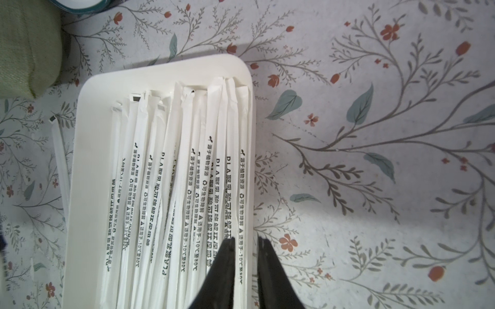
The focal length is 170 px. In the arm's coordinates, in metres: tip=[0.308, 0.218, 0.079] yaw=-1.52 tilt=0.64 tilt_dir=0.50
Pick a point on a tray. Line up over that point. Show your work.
Tray: at (85, 161)
Where the gripper would land: (268, 218)
Error right in the picture: about -0.190 m
Error up in the picture: about 0.049 m
Picture right, in the arm's axes = (cos(yaw), sin(yaw)) = (cos(-1.52), sin(-1.52)) = (0.051, -0.999)
Picture up, in the arm's axes = (-sin(yaw), cos(yaw)) = (0.999, 0.051)
Move = error right * picture right + error up * picture up = -0.190 * (0.051, -0.999) + 0.049 * (0.999, 0.051) = (0.039, 0.192) m
New position = tip + move = (0.308, 0.218) + (0.039, 0.192) = (0.347, 0.410) m
Distance to move = sqrt(0.039^2 + 0.192^2) = 0.196 m
Lined up before moving (within 0.02 m)? 0.196 >= 0.02, so no
